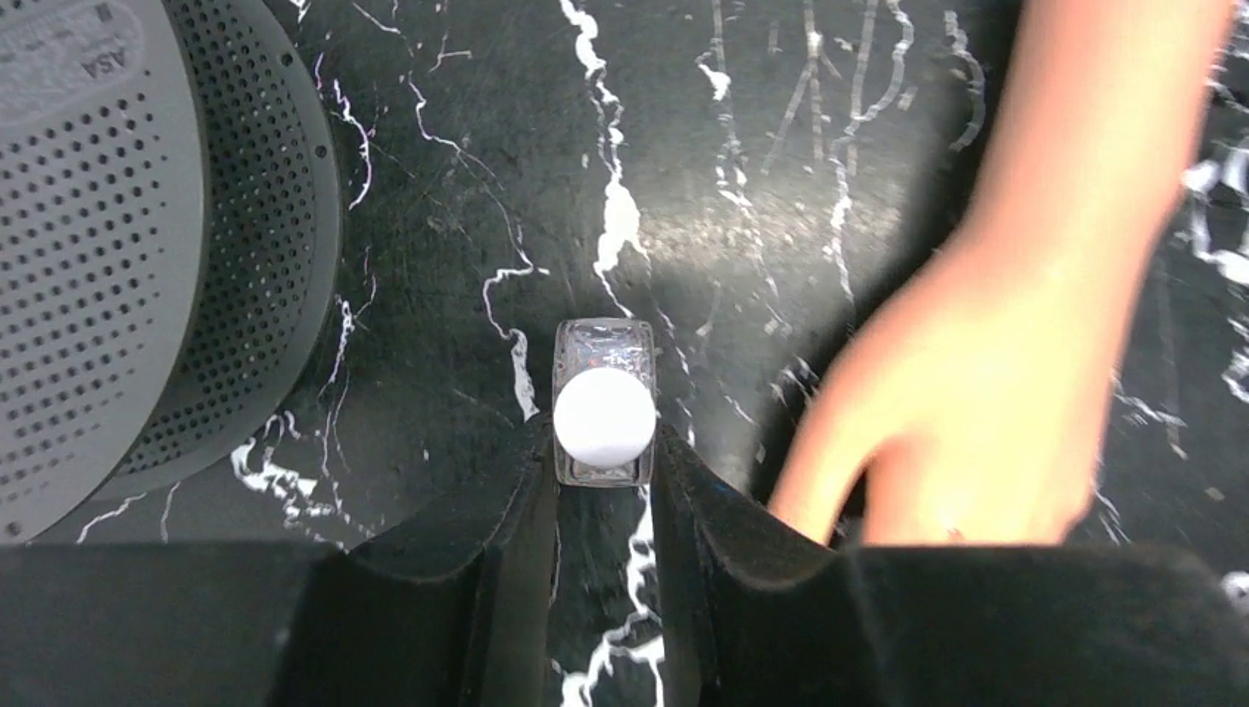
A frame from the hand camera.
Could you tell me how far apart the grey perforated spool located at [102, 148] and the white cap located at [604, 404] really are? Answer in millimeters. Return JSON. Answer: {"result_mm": 133}
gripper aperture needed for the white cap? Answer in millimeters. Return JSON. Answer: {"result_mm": 15}
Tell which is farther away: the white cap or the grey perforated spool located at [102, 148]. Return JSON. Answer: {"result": "grey perforated spool"}
